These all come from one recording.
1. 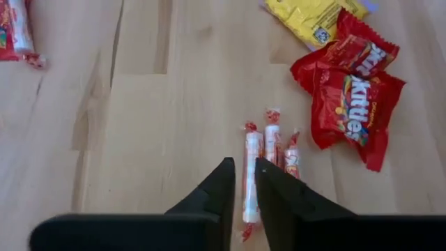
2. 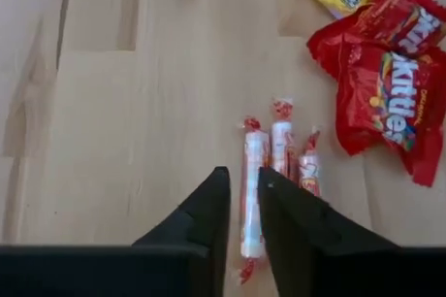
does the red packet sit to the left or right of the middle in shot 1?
right
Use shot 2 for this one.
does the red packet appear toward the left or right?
right
